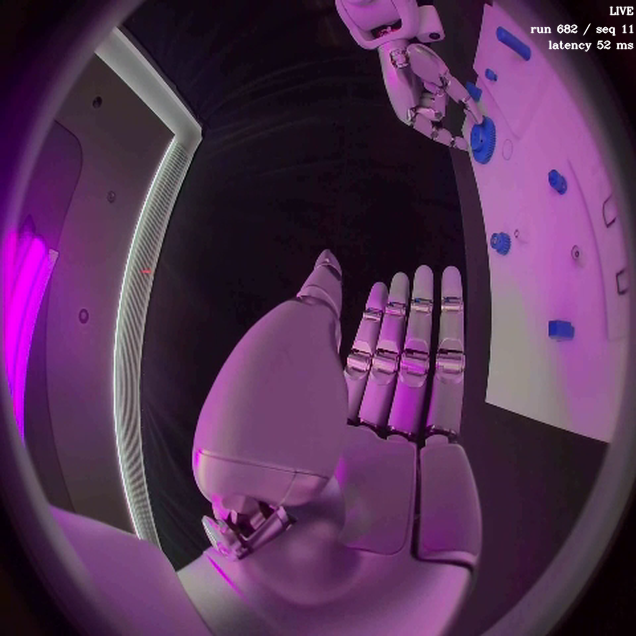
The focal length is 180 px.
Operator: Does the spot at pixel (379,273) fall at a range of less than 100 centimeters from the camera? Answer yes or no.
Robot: yes
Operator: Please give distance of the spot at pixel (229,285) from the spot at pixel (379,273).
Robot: 63.2 centimeters
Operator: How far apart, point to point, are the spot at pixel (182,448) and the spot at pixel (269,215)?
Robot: 111.6 centimeters
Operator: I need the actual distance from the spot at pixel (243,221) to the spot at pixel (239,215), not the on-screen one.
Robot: 5.0 centimeters
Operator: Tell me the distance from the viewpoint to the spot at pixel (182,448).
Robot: 74.2 centimeters
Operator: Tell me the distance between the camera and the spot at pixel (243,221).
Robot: 77.1 centimeters
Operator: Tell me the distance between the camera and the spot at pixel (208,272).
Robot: 78.8 centimeters
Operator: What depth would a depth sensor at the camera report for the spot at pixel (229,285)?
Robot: 74.8 centimeters
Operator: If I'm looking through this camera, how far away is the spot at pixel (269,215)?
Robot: 74.0 centimeters
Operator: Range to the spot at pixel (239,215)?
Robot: 78.2 centimeters
